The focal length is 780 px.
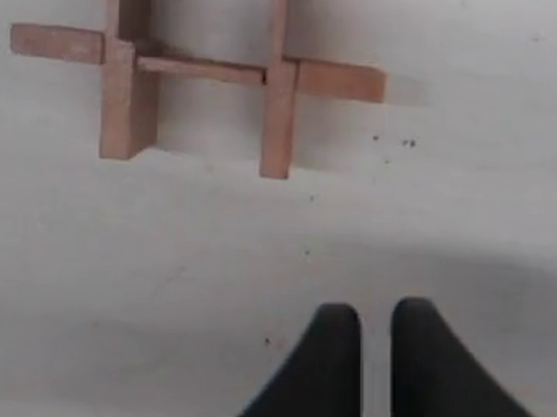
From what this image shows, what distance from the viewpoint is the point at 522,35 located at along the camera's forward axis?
0.172 m

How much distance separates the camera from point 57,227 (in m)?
0.192

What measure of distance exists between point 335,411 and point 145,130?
10.5cm

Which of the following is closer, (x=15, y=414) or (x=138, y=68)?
(x=138, y=68)

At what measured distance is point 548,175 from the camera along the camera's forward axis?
178 millimetres

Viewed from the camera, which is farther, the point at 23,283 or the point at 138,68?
the point at 23,283

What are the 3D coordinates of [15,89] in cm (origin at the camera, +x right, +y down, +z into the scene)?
(-6.0, -2.7, 18.6)

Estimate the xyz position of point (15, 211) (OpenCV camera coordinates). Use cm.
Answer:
(-6.2, 0.1, 19.2)

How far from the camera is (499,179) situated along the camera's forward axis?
0.179 metres

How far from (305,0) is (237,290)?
0.232 feet

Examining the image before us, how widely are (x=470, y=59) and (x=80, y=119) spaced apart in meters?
0.091

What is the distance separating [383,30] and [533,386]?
9.4 centimetres

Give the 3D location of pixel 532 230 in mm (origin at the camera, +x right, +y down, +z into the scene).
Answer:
(60, 5, 181)

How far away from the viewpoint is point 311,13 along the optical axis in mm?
175

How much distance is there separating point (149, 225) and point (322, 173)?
0.141ft

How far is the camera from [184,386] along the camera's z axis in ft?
0.650

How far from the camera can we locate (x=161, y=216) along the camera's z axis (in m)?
0.189

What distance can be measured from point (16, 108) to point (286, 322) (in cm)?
8.0

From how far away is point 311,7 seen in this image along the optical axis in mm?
175

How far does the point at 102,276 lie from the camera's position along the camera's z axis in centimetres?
19.4
